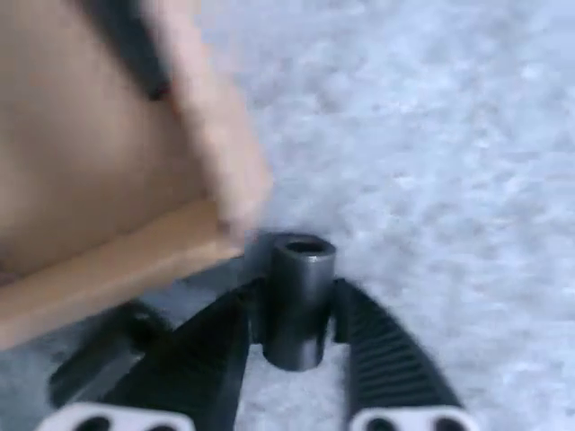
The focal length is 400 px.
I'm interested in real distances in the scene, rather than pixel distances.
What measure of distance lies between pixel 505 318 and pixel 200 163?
9.3cm

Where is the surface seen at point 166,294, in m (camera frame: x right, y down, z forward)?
(-0.039, 0.024, 0.121)

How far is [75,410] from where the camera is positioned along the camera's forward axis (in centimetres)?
7.2

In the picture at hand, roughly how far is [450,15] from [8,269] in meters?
0.140

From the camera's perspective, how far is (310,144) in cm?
10.4

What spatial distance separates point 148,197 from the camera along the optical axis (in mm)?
110

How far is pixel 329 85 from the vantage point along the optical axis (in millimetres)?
100

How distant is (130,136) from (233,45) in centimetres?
3.6

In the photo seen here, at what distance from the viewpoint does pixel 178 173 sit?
108 mm

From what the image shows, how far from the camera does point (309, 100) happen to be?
10.1 centimetres

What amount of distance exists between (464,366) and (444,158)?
6.1 centimetres

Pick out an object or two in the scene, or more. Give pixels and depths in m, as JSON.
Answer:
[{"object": "upright black sleeve", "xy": [296, 300], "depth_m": 0.100}, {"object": "cardboard box", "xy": [136, 180], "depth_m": 0.109}]

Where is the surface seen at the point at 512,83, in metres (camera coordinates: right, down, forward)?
(0.050, -0.031, 0.096)

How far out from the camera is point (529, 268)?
0.352 ft

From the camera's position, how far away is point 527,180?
10.1cm
